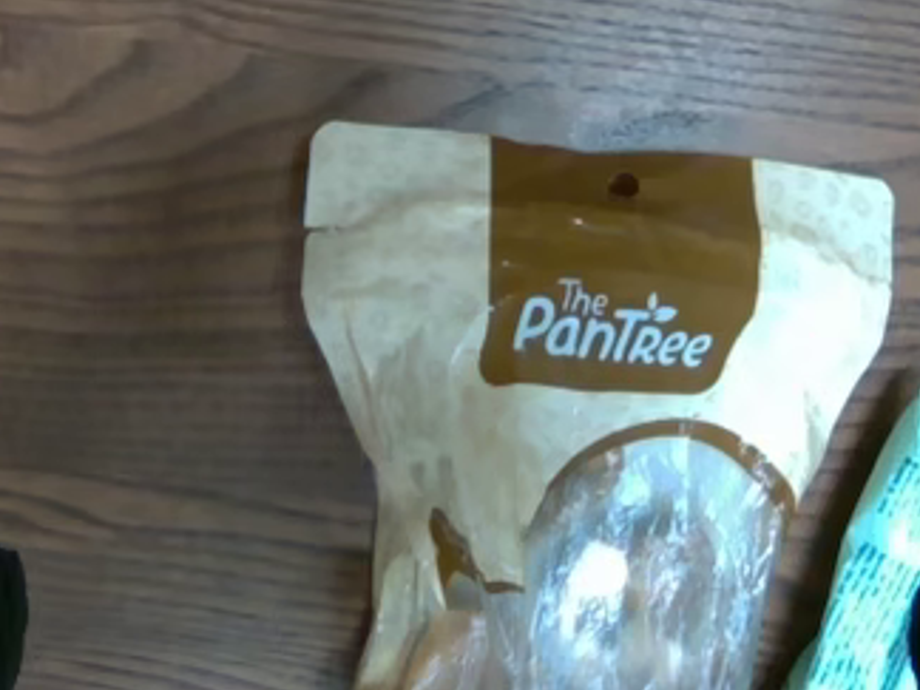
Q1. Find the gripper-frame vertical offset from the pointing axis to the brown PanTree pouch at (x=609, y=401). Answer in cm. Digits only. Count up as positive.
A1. -6.0

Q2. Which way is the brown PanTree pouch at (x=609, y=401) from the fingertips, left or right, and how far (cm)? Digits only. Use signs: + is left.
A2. -3.9

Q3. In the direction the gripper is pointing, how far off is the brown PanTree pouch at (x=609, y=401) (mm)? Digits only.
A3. 119

